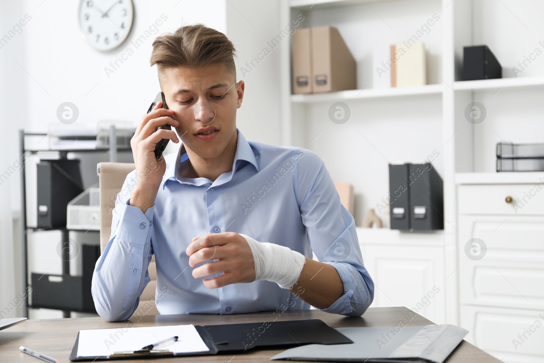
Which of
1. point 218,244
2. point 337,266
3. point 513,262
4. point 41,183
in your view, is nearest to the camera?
point 218,244

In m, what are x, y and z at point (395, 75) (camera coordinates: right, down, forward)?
(0.64, -0.55, 2.62)

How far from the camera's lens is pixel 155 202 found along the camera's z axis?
4.20 ft

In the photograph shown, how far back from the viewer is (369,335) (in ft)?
2.85

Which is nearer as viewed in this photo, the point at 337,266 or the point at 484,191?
the point at 337,266

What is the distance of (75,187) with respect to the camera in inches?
112

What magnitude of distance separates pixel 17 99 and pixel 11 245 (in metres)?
0.93

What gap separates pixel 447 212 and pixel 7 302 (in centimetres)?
244

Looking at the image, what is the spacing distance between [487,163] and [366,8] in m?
1.05

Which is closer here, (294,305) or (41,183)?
(294,305)

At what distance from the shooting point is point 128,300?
1145 millimetres

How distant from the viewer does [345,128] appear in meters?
2.86

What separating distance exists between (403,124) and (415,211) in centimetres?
55

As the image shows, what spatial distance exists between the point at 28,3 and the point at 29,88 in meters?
0.51

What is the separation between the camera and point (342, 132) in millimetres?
2871

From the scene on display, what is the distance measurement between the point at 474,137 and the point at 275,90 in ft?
3.51

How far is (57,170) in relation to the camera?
2.75 metres

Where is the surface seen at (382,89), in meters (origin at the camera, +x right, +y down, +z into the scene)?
(0.56, -0.47, 2.58)

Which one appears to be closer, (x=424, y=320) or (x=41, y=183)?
(x=424, y=320)

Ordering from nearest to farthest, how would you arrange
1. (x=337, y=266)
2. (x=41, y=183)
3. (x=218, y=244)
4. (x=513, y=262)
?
1. (x=218, y=244)
2. (x=337, y=266)
3. (x=513, y=262)
4. (x=41, y=183)

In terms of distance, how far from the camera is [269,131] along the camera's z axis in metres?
2.74

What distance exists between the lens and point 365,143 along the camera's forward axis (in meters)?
2.81

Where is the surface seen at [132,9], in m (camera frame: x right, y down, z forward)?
(-0.75, -0.93, 2.74)
